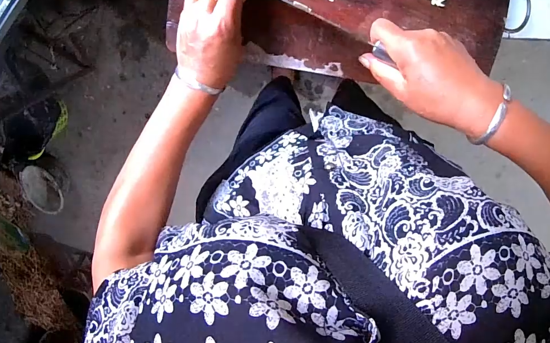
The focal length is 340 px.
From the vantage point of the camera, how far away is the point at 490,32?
1.114ft

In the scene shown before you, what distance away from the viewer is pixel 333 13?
0.35 m

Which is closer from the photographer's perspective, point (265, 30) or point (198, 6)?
point (198, 6)

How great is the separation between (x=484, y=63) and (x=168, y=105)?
1.258 ft

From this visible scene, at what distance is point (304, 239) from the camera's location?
20.1cm

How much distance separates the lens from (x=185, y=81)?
13.59 inches

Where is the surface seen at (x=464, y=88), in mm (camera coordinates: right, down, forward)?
(144, -61, 227)

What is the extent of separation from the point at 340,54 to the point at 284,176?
16.6cm

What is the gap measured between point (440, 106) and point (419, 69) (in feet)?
0.11

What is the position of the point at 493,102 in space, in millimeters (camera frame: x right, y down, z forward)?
(168, -49, 221)

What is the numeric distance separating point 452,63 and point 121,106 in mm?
1301

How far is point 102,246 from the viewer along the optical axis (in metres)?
0.31

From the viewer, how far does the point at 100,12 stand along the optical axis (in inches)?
41.53

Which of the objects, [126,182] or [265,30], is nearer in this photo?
[126,182]

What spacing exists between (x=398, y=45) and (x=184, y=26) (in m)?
0.21

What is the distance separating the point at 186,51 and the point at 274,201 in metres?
0.18

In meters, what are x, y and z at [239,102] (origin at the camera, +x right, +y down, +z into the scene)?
(-0.135, -0.260, 1.287)

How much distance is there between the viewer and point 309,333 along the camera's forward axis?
15.0cm

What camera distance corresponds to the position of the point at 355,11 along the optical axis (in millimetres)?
347

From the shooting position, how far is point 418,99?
25.7 centimetres
